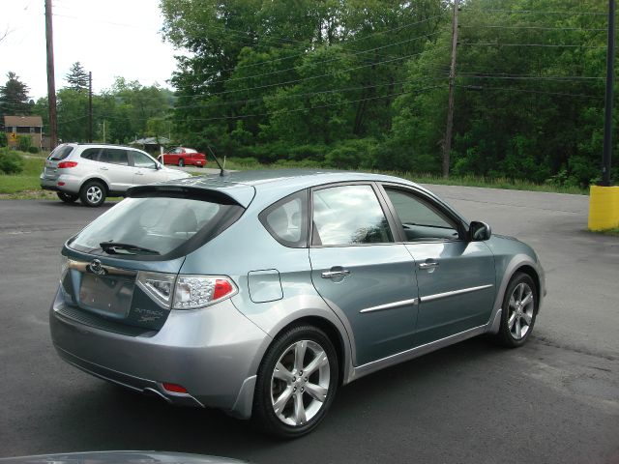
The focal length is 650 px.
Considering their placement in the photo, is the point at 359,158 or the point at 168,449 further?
the point at 359,158

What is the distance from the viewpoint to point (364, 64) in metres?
70.0

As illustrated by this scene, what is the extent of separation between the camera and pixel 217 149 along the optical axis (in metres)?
71.9

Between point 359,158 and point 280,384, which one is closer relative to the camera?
point 280,384

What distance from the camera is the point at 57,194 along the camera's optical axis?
63.0ft

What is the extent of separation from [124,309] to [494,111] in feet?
173

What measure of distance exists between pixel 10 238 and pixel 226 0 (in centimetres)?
7136

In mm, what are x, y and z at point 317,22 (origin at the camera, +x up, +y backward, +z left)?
(24497, -75688, -962)

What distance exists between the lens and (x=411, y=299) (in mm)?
4582

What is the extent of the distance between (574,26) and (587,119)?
26.4ft

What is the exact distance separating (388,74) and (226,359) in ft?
231

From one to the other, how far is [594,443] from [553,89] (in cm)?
5218

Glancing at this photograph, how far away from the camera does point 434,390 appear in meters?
4.75

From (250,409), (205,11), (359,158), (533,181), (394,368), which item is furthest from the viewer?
(205,11)

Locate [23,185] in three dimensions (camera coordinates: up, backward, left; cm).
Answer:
(164, -2264, 1000)

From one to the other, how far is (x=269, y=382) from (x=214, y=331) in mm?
473

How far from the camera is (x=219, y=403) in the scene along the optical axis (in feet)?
11.6

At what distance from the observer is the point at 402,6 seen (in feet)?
228

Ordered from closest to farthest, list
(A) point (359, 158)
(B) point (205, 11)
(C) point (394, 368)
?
(C) point (394, 368) → (A) point (359, 158) → (B) point (205, 11)

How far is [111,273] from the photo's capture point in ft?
12.5

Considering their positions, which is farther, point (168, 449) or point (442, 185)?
point (442, 185)

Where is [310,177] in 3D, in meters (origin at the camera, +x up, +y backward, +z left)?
(0.38, -4.51, -0.01)

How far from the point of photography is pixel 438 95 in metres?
55.4
